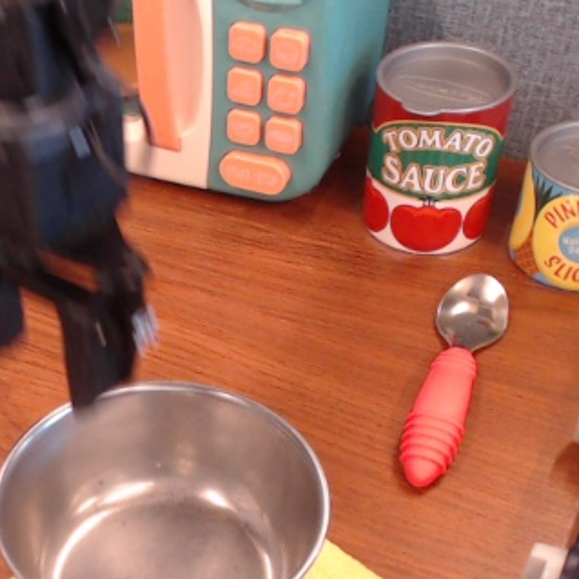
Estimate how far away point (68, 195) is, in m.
0.36
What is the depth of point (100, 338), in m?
0.36
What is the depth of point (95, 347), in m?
0.36
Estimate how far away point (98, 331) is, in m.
0.36
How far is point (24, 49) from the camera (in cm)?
32.1
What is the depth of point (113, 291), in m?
0.36
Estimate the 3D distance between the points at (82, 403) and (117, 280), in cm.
4.8
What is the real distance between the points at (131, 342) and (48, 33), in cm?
9.8
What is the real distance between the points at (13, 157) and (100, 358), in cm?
7.0
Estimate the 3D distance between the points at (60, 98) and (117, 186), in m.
0.05
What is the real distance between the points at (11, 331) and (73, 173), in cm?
8.8
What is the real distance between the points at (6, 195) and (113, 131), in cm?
4.2
